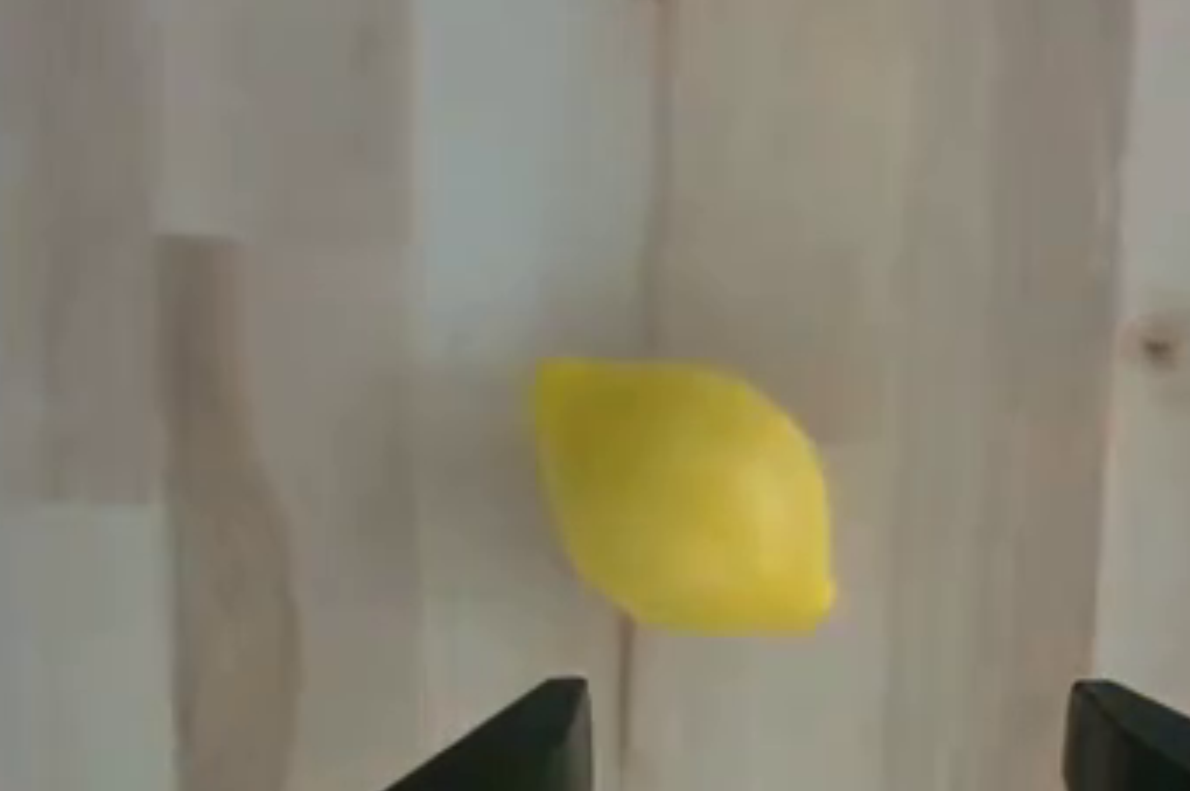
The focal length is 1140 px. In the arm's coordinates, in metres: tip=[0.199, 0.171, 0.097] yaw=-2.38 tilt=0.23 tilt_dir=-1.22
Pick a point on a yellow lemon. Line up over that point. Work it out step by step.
Yellow lemon: at (677, 456)
Spot straight below the gripper: (774, 583)
Gap right in the image ~ -0.016 m
Gap up in the image ~ 0.021 m
Image right, in the arm's axes = (cos(yaw), sin(yaw)) = (cos(-2.38), sin(-2.38)) = (-0.724, -0.690)
Image up, in the arm's axes = (-sin(yaw), cos(yaw)) = (0.690, -0.724)
Move = gap right * image right + gap up * image up = -0.016 * (-0.724, -0.690) + 0.021 * (0.690, -0.724) = (0.026, -0.004) m
Target = tip + move = (0.199, 0.171) + (0.026, -0.004) = (0.225, 0.167) m
Length of the move = sqrt(0.026**2 + (-0.004)**2) = 0.026 m
Already lined up (within 0.02 m)? 0.026 >= 0.02, so no
